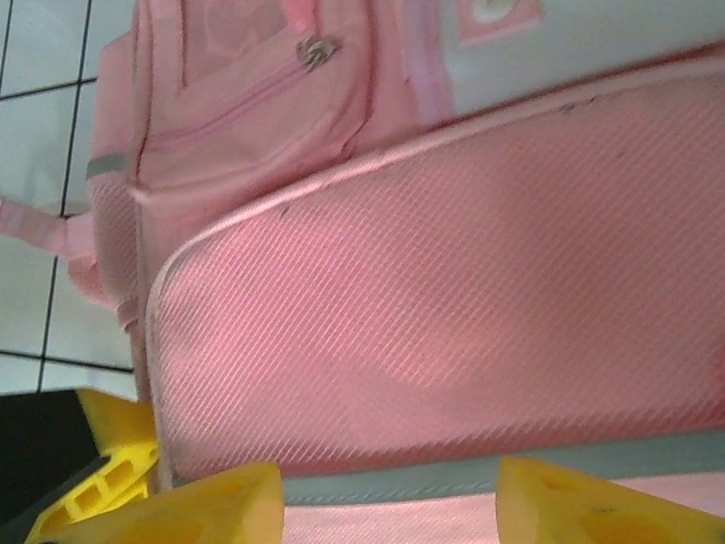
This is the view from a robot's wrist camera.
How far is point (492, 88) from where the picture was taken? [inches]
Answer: about 6.2 in
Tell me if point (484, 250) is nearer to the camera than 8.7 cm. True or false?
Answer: false
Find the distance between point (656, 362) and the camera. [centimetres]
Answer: about 12.5 cm
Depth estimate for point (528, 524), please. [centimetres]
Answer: about 7.2 cm
